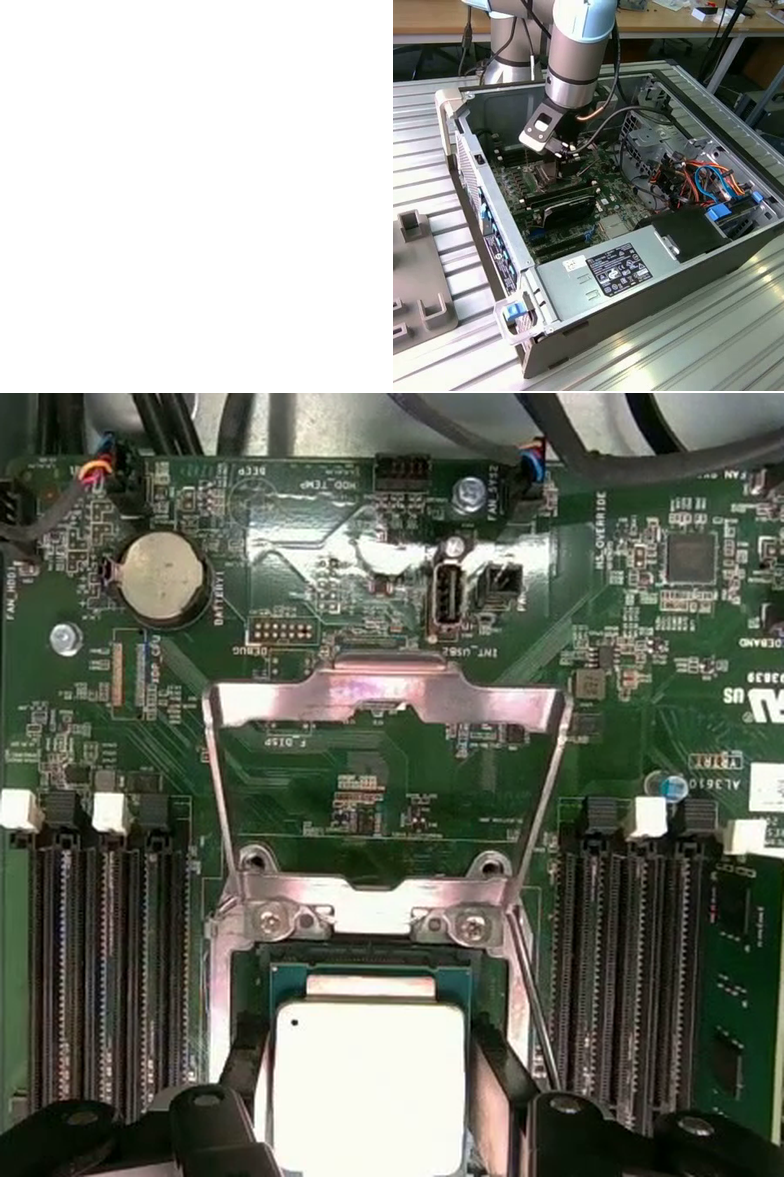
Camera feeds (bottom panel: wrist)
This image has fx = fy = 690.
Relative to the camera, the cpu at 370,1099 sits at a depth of 148 mm.
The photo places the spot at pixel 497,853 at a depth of 166 mm.
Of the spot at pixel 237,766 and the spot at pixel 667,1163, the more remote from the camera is the spot at pixel 237,766.
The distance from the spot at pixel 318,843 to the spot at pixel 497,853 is 43 mm.
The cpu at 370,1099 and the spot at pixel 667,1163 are 66 mm apart.
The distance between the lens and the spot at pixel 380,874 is 165 mm.
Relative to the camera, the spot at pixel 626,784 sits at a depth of 168 mm.
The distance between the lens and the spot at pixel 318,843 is 164 mm.
